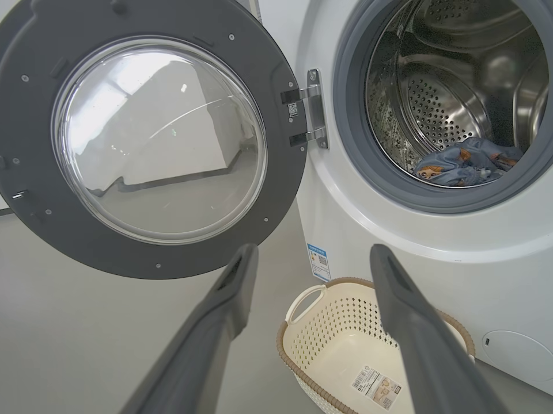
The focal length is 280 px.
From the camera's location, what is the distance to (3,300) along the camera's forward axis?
1.00 meters

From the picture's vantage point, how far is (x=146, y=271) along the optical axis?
483mm

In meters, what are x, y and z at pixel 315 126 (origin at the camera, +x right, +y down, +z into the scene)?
(0.072, -0.147, 0.511)

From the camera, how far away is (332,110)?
48.6 cm

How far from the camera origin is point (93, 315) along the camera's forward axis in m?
0.84

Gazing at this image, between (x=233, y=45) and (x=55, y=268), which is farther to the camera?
(x=55, y=268)

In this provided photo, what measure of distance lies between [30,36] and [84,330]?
0.73m

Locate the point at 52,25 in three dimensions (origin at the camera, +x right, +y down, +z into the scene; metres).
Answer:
(-0.259, -0.211, 0.337)

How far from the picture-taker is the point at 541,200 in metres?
0.30

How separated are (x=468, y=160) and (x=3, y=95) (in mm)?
678

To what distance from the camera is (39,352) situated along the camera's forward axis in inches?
29.32

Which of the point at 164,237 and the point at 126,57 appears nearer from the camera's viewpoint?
the point at 126,57

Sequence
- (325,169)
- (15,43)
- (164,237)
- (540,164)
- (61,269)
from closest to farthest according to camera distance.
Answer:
(540,164), (15,43), (164,237), (325,169), (61,269)

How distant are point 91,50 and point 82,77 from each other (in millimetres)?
35

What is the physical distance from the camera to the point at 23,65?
34.2 centimetres

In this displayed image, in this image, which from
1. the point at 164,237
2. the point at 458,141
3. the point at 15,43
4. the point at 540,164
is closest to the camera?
the point at 540,164

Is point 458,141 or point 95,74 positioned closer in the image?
point 95,74

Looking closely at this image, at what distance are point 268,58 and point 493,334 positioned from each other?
22.15 inches

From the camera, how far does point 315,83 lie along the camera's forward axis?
480 mm

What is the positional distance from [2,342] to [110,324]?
31.1 centimetres

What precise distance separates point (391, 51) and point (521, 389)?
70.5 centimetres

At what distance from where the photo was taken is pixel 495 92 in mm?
557

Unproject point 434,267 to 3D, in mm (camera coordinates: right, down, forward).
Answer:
(263, 102, 447)
